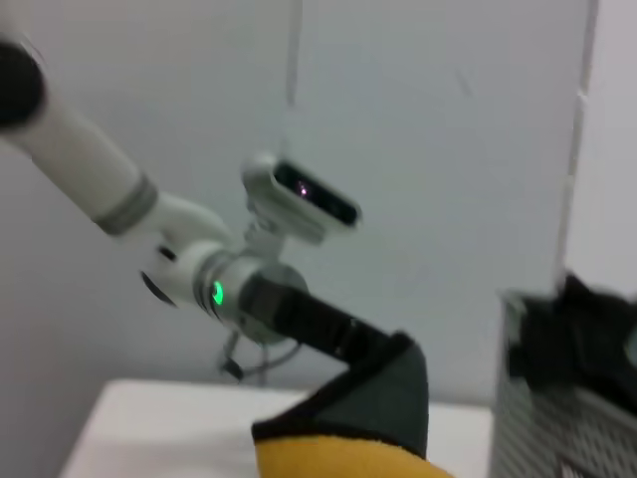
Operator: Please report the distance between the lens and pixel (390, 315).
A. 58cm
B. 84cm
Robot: B
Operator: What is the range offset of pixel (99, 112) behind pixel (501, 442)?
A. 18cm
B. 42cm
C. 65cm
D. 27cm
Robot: D
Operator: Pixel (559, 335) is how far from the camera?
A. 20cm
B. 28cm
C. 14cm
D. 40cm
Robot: D
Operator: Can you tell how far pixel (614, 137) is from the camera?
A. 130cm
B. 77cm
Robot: B
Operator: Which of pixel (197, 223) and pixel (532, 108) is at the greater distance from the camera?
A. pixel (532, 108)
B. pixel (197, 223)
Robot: A
